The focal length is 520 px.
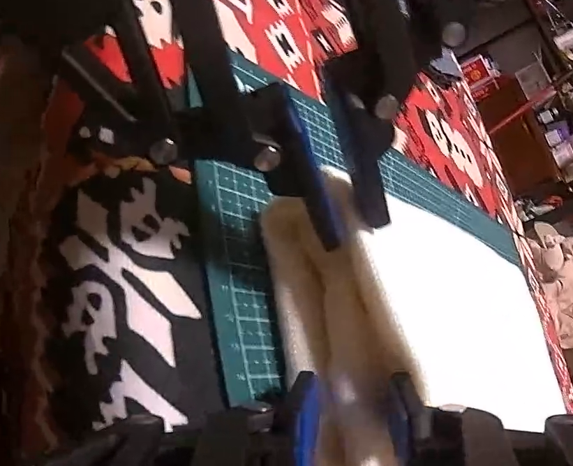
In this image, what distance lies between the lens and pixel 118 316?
4.59 inches

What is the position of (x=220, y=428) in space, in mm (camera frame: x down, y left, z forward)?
(34, 12, 87)

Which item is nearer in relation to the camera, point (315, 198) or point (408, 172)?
point (315, 198)

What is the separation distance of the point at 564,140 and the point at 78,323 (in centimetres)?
205.2

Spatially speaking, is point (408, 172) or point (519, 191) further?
point (519, 191)

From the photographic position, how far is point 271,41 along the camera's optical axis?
22.9 cm

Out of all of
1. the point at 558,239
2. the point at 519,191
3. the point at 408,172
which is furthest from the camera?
the point at 519,191

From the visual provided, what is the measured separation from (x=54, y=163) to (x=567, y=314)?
1.12m

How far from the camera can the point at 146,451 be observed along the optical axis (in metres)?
0.07

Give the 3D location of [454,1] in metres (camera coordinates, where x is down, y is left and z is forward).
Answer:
(-0.047, -0.032, 0.092)

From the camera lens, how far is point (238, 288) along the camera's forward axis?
14.6cm

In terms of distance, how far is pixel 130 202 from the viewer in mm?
132

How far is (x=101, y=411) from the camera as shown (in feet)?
0.34

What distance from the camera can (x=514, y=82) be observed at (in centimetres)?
190.1

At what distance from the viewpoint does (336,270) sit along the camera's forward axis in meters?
0.15

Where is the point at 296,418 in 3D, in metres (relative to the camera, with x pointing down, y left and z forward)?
(0.038, -0.002, 0.101)

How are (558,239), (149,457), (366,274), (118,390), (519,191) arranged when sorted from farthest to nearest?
(519,191) → (558,239) → (366,274) → (118,390) → (149,457)

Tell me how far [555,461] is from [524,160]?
196.3cm

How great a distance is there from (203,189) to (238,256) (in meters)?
0.02

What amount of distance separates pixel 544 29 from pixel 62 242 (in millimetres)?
2296

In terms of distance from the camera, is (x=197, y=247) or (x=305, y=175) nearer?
(x=305, y=175)

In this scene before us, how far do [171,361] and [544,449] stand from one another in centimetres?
8.6

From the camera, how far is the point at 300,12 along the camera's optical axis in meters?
0.27
